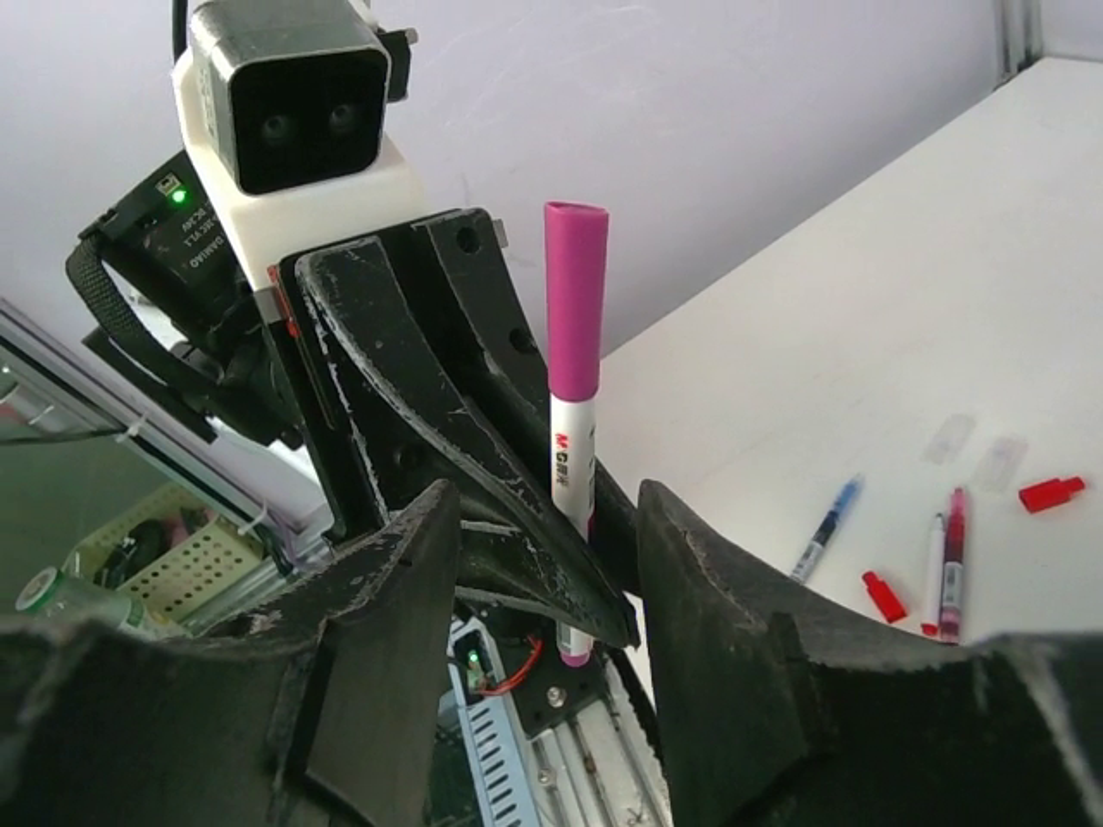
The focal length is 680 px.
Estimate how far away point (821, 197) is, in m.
0.802
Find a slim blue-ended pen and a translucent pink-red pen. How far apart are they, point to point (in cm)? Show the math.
Slim blue-ended pen: at (848, 495), depth ≈ 48.8 cm
Translucent pink-red pen: at (576, 228), depth ≈ 12.0 cm
Offset in the image plane ≈ 22.9 cm
Depth offset = 48.8 − 12.0 = 36.8 cm
Straight-line distance = √(offset in the image plane² + depth offset²) = √(22.9² + 36.8²) = 43.3 cm
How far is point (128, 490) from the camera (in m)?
0.915
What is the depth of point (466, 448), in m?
0.167
